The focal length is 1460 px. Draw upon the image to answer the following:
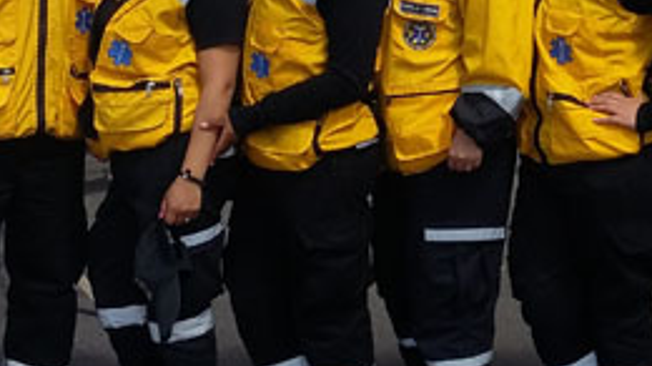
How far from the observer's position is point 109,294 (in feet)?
14.7

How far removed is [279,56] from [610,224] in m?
1.03

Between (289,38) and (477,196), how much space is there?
0.69 m

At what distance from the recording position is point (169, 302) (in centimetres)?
424

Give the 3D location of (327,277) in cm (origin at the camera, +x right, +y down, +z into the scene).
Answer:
(0, 27, 417)

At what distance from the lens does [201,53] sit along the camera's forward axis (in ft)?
13.6

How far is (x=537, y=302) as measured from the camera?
415 centimetres

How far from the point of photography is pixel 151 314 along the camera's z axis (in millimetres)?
4418

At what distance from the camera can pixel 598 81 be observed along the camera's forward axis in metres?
3.92

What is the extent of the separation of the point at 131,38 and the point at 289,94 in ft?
1.60

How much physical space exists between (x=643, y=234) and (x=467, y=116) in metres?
0.60

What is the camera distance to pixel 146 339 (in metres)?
4.57

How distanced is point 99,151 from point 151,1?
1.56ft

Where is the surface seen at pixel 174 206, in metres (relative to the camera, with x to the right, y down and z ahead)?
(-0.42, 0.06, 4.11)

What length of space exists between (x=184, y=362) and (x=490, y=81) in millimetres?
1270

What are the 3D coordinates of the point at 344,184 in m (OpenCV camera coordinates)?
(0.05, 0.00, 4.09)

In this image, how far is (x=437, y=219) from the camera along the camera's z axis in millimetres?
4110

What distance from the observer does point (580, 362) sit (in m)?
4.23
